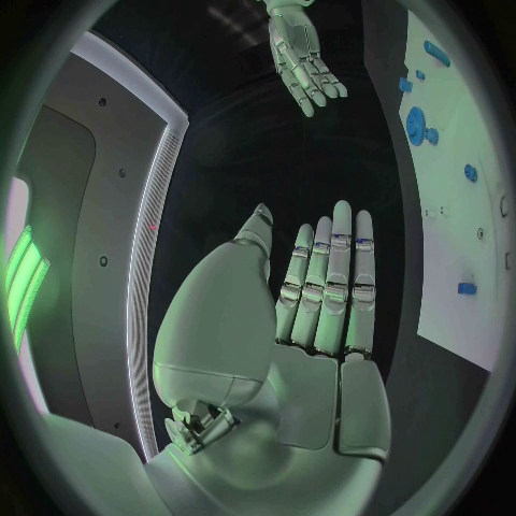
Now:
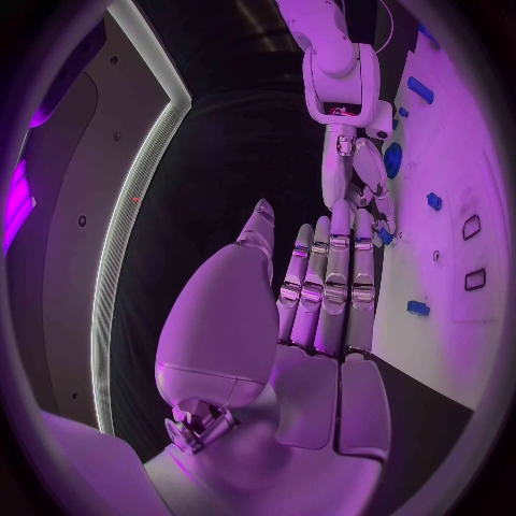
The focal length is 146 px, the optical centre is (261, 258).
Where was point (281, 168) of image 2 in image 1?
[293, 159]
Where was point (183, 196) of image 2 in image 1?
[198, 212]
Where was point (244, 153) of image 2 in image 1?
[252, 153]
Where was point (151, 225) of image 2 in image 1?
[171, 248]
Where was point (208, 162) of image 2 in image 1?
[217, 173]
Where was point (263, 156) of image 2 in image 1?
[273, 151]
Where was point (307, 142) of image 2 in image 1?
[315, 126]
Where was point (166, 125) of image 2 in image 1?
[168, 147]
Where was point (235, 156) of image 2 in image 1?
[244, 159]
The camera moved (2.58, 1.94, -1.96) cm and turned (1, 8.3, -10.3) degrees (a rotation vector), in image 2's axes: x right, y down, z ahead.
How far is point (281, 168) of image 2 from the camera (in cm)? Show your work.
Match in image 1: (293, 159)
Lens distortion: too large to triangulate
Depth by eye ≈ 64.7 cm
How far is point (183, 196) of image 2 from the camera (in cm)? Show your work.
Match in image 1: (198, 212)
Lens distortion: too large to triangulate
Depth by eye ≈ 81.8 cm
